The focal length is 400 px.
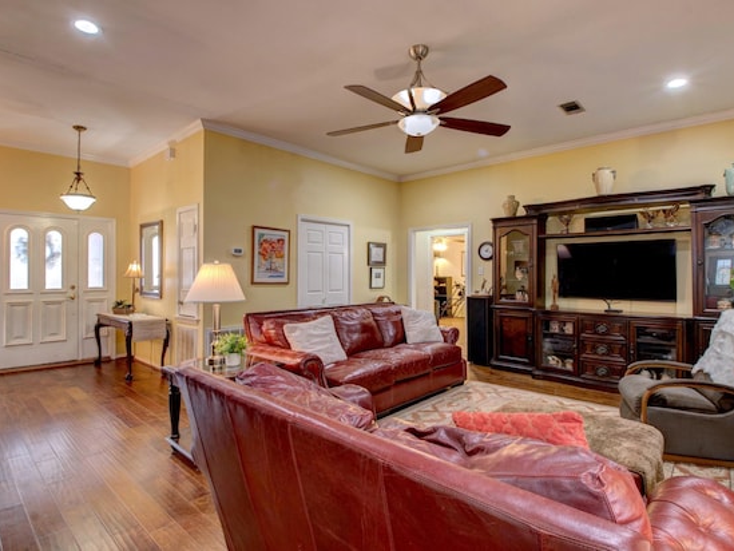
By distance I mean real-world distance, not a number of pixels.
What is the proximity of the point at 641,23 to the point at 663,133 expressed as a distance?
233 cm

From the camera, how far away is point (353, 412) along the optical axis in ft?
4.16

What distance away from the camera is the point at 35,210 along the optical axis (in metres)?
5.61

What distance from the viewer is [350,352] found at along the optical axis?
411 centimetres

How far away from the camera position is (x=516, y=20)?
2671 millimetres

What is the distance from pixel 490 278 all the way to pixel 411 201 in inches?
80.1

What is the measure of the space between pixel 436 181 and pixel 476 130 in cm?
344

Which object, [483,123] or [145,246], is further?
[145,246]

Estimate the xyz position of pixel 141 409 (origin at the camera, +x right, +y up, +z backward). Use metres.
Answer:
(-2.13, -1.27, -3.87)

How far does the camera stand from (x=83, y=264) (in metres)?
6.00

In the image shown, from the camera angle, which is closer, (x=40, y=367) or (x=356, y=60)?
(x=356, y=60)

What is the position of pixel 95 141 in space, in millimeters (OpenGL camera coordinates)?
(-3524, 1749, -5345)

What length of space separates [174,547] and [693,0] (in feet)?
14.0

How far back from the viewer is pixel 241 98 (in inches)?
157

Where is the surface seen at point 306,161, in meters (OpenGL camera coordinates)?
(-0.83, 1.60, -5.64)

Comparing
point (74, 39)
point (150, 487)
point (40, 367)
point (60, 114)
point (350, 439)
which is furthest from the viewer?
point (40, 367)

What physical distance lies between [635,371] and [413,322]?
2.23 m

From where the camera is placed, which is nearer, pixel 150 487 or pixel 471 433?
pixel 471 433

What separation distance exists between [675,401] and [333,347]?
270cm

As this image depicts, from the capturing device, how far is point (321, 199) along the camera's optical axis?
19.1 ft

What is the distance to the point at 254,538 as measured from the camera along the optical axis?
1.42m

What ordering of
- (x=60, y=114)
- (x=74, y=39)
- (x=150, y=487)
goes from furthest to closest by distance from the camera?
(x=60, y=114) → (x=74, y=39) → (x=150, y=487)

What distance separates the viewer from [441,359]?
4217mm
